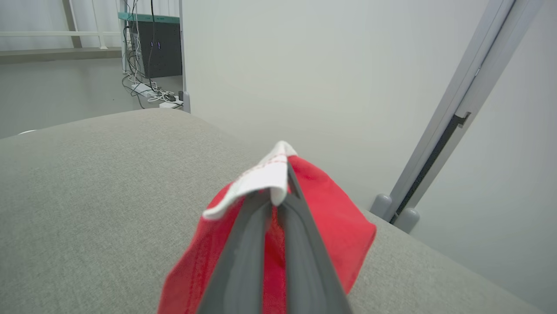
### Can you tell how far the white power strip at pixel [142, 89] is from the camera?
155.4 centimetres.

